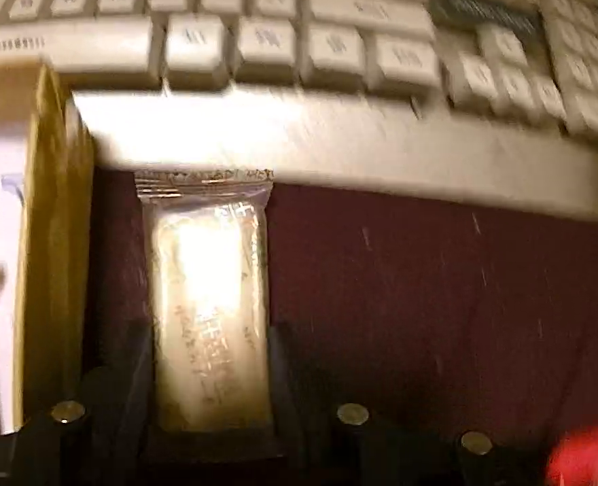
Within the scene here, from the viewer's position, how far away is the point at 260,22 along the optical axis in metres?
0.128

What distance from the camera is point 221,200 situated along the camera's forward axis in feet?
0.384

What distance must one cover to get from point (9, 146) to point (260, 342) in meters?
0.114

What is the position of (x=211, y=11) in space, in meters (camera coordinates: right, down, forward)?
(-0.027, -0.080, 0.127)

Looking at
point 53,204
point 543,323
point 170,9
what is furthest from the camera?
point 543,323

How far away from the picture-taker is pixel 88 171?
12.5cm

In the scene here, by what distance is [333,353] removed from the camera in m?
0.130

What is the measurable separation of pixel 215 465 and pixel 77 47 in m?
0.146

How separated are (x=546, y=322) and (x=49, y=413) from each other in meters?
0.166

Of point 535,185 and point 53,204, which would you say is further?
point 535,185

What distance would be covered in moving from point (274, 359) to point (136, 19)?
0.389ft

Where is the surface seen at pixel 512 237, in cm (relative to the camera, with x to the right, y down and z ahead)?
(8.4, -0.2, 14.9)

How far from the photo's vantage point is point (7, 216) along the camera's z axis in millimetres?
118

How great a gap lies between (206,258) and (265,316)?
2.3cm

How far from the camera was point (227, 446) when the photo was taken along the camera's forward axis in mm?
106

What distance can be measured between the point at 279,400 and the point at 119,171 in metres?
0.093

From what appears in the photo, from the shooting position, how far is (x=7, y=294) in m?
0.114

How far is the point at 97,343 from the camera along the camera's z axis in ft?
0.406

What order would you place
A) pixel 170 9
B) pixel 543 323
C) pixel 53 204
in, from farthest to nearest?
1. pixel 543 323
2. pixel 170 9
3. pixel 53 204

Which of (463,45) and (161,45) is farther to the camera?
(463,45)

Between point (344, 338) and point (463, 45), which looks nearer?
point (344, 338)

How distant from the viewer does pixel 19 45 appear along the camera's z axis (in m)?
0.113

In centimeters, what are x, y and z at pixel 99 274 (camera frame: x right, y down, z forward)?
(-6.5, 1.1, 12.7)
